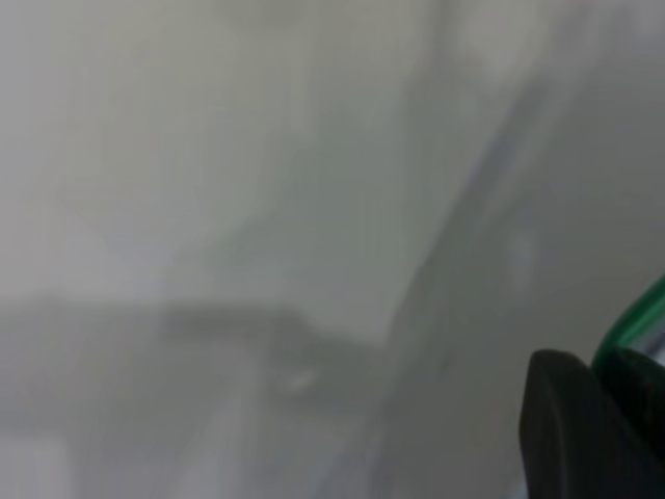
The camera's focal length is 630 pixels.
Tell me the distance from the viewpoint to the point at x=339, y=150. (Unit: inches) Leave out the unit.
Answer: 7.7
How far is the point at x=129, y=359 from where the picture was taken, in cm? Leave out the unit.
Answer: 17.1
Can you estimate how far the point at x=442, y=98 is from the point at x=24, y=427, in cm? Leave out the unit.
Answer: 15.5
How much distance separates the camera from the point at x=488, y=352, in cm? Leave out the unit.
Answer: 20.2
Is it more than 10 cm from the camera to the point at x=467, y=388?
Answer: Yes
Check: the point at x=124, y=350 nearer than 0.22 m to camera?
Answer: Yes
